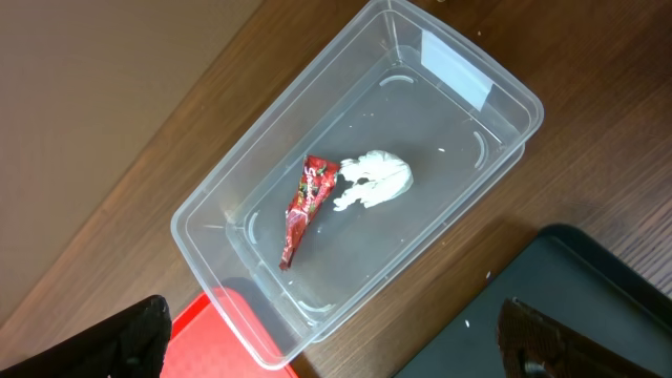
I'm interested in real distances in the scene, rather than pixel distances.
distance from the point at (632, 263) to the point at (250, 110)	44.6 centimetres
distance from the point at (41, 122) to the point at (438, 152)	44.7 centimetres
the point at (438, 152) range from camera	36.9 centimetres
the point at (315, 205) to the point at (645, 114) straight line	33.3 centimetres
distance from camera to the point at (315, 205)	38.6 centimetres
the point at (250, 110) depth estimate	45.8 centimetres
sensor-to-point at (632, 263) distance	30.5 centimetres
how much farther the point at (41, 122) is than the point at (645, 114)	6.4 centimetres
